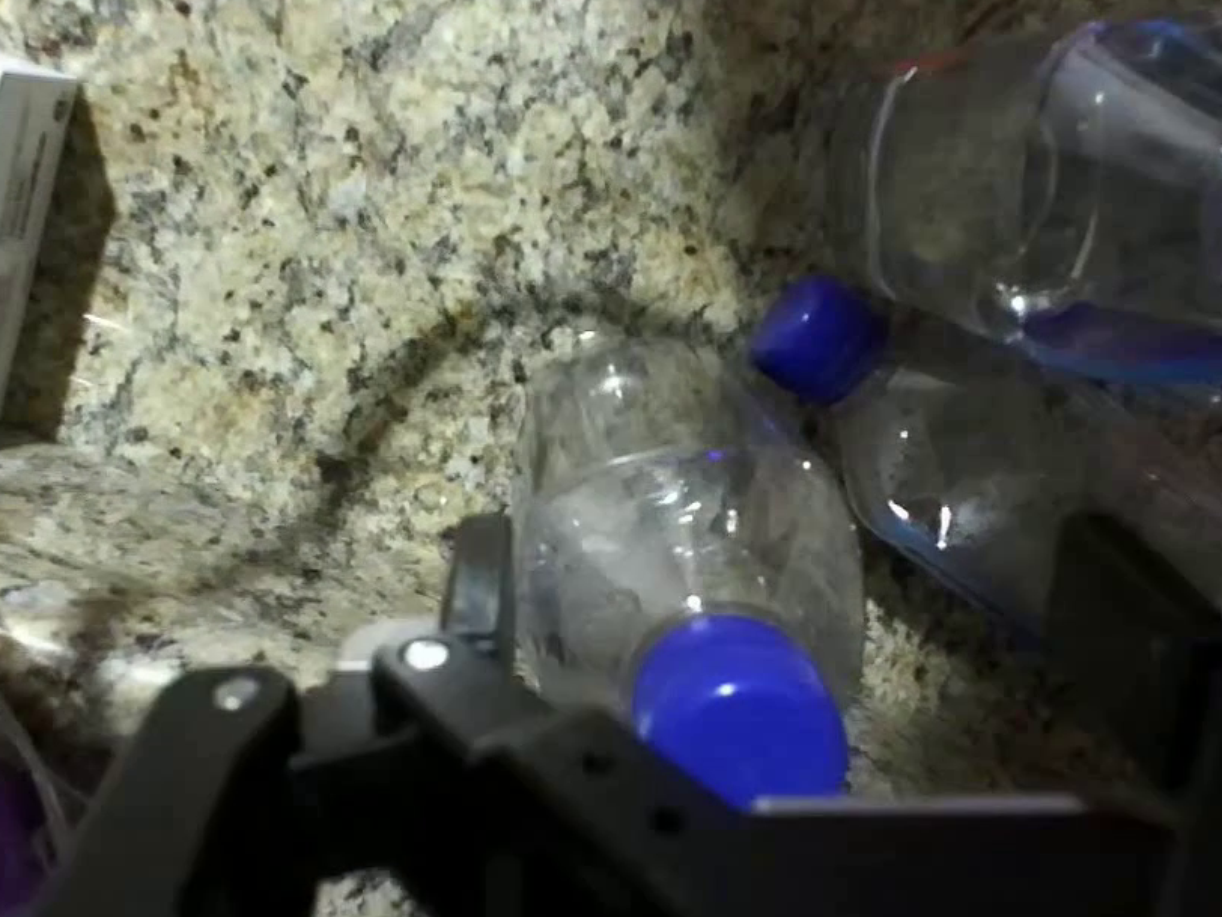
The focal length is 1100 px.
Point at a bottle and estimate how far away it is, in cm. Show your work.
Position in the image: (1141, 190)
Opposite edges: (1170, 17), (1208, 383)
Span in the image = sqrt((1208 - 1170)^2 + (383 - 17)^2) = 368 px
Real span: about 6.1 cm
Distance = focal length * real span / span in the image = 1100 * 6.1 / 368 = 18.2 cm
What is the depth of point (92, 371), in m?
0.313
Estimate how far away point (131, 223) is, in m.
0.304
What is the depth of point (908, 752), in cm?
32.2
